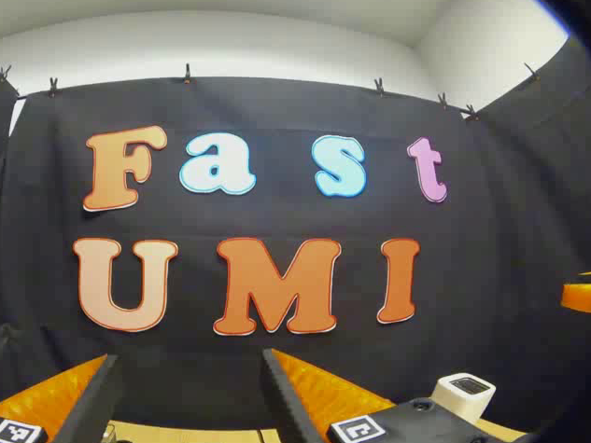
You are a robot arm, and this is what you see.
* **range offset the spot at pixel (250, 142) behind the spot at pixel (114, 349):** 240 millimeters.
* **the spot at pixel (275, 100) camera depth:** 943 millimeters.
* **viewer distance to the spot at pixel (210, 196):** 778 millimeters.
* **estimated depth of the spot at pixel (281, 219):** 806 millimeters.
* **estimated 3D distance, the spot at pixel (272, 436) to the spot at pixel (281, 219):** 710 millimeters.
